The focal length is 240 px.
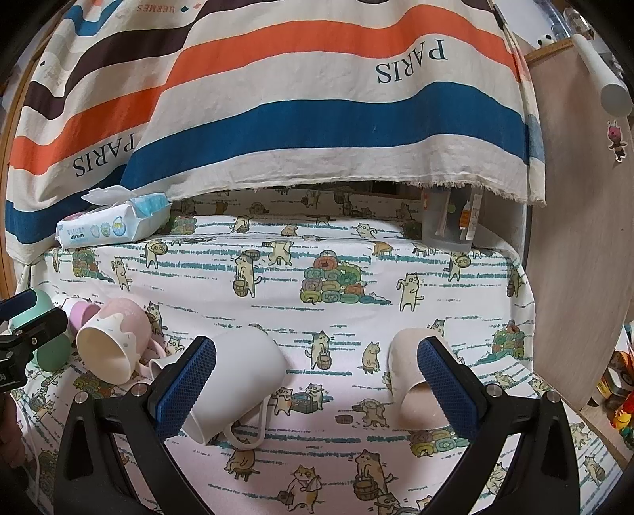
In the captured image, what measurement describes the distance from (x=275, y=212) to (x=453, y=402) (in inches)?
15.49

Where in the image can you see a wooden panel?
(575,238)

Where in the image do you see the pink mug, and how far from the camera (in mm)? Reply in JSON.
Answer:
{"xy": [113, 341], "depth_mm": 198}

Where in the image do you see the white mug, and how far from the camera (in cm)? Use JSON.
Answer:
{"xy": [238, 388], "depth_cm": 18.1}

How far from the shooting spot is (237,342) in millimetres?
212

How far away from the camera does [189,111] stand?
0.869 ft

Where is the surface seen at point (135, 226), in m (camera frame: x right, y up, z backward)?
(-0.243, 0.054, -0.256)

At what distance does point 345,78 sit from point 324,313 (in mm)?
309

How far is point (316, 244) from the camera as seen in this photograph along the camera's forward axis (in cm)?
27.6

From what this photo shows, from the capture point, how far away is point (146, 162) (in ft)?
0.96

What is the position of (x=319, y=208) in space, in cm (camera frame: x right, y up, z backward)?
(0.4, 10.2, -41.9)

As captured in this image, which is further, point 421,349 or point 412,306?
point 412,306

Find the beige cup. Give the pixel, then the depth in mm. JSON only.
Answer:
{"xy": [416, 380], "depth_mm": 179}

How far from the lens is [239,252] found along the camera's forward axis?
0.27 meters

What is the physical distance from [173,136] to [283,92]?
17.8 centimetres

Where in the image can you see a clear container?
(450, 226)

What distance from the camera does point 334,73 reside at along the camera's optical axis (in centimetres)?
24.2

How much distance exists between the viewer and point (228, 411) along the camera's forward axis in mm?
166

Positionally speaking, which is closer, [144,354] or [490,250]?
[144,354]

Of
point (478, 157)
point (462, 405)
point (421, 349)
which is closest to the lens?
point (462, 405)

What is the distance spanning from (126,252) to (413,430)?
0.41 metres

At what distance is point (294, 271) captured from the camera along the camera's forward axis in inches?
10.84
